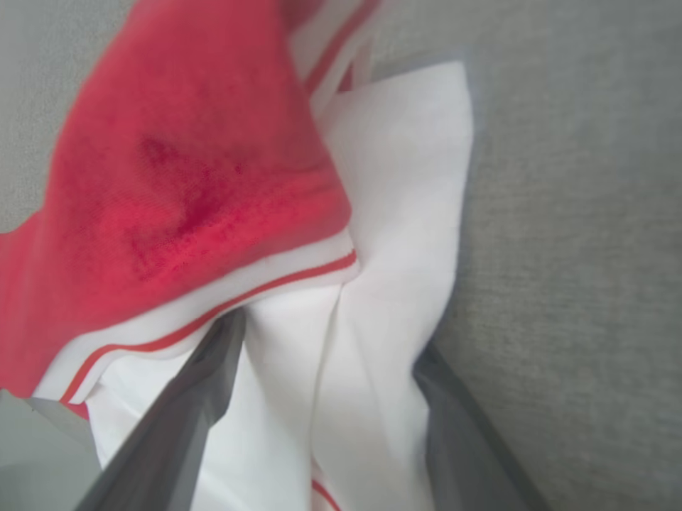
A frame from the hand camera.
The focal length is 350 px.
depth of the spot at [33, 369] Around 12.1 centimetres.
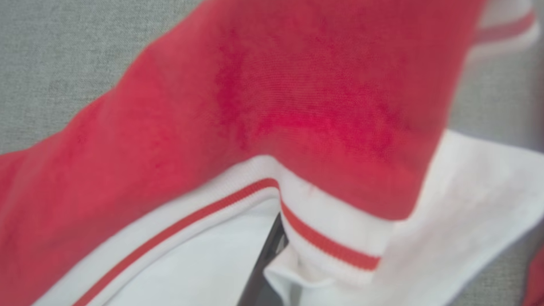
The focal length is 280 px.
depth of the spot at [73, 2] Around 17.7 centimetres.
